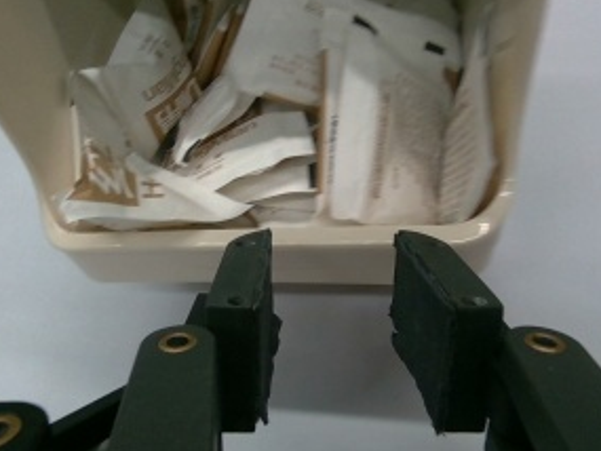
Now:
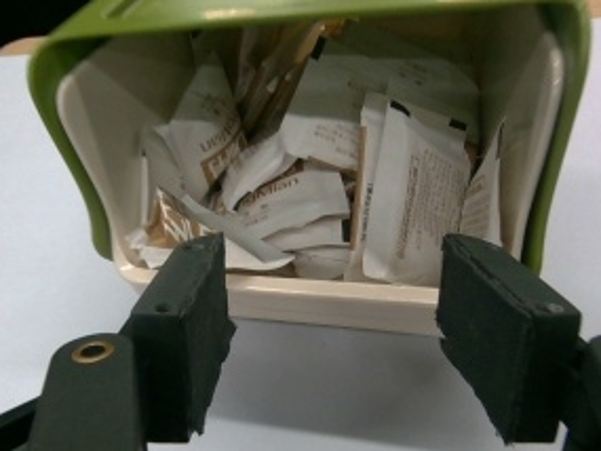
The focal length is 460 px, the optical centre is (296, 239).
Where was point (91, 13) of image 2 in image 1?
out of view
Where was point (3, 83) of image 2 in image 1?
out of view
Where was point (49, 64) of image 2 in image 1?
out of view
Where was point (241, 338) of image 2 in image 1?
hidden
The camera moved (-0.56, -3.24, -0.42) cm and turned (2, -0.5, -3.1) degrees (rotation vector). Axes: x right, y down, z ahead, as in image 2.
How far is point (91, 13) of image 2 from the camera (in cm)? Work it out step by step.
In image 1: out of view, so can't triangulate
Depth ≈ 14.3 cm
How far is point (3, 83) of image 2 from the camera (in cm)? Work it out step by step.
In image 1: out of view, so can't triangulate
Depth ≈ 44.6 cm
